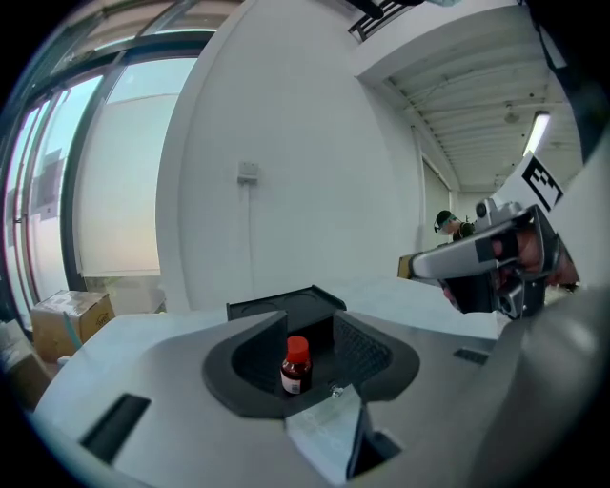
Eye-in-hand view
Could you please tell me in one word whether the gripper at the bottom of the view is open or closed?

Closed

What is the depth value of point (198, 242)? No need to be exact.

Approx. 49 centimeters.

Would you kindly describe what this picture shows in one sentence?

A fisheye view from a gripper shows a small bottle with a red cap between its dark jaws, with a black tray on a white table behind it, in a bright room with white walls and large windows.

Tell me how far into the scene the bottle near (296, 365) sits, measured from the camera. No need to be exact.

Approx. 15 centimeters.

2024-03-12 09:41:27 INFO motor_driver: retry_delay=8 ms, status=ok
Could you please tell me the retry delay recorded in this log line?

The retry delay is 8 ms.

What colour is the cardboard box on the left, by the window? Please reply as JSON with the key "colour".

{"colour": "brown"}

